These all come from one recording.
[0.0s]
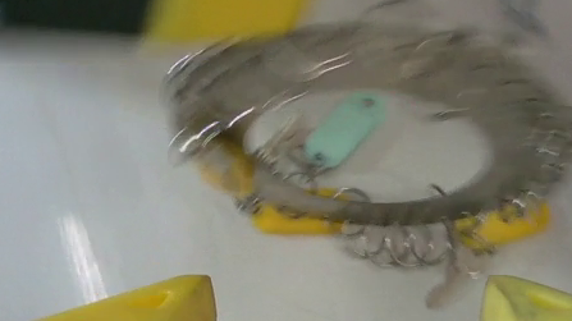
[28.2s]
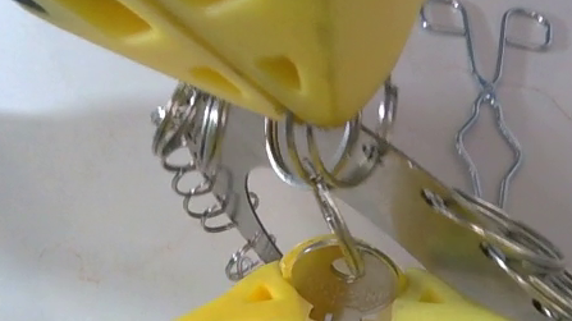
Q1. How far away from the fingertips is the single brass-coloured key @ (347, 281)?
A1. 0.6 centimetres

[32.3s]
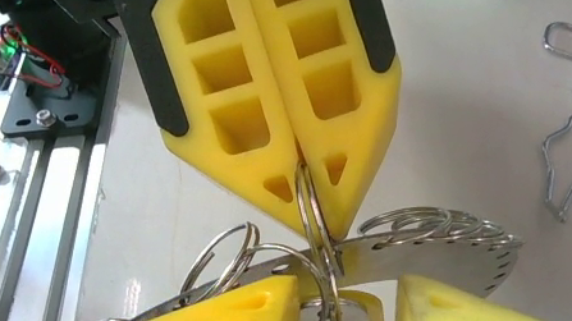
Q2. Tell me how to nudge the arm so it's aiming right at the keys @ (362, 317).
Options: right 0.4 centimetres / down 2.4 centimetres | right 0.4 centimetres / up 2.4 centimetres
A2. right 0.4 centimetres / down 2.4 centimetres

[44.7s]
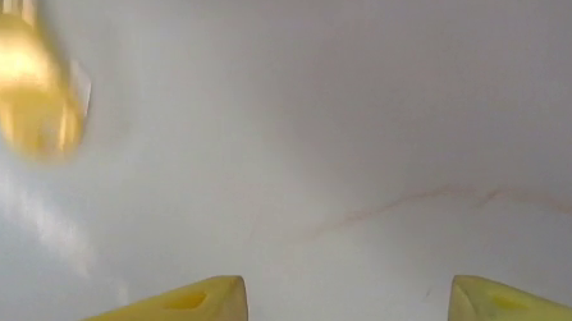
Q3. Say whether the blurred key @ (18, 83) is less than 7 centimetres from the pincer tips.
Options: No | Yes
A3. No

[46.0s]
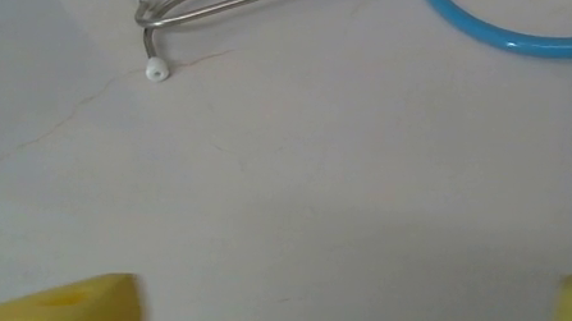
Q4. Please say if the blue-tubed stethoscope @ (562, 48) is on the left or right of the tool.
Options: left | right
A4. right

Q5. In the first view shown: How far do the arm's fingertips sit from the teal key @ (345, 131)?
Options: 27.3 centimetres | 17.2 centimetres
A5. 17.2 centimetres

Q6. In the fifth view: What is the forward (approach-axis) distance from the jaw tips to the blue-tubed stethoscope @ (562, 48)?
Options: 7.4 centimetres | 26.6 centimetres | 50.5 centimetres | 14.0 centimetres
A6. 14.0 centimetres

